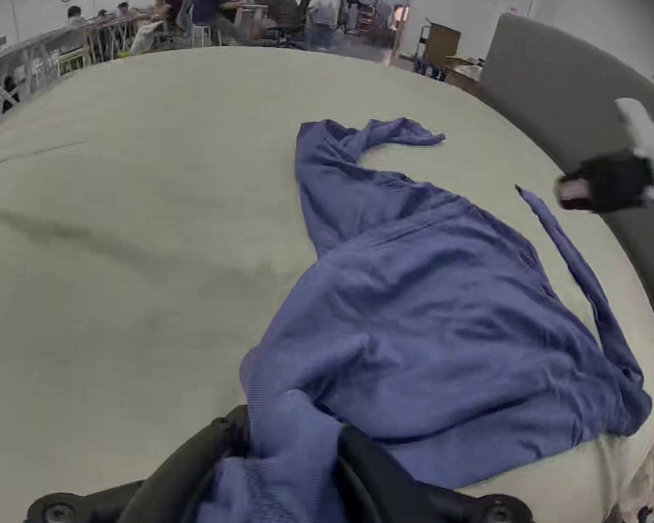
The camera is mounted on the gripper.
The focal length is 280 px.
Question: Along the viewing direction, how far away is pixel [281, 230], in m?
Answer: 0.223

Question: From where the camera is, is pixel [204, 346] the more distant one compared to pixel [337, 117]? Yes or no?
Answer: No.

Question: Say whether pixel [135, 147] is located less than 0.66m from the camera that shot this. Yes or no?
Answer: Yes.

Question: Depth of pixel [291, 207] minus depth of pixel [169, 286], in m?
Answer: 0.075

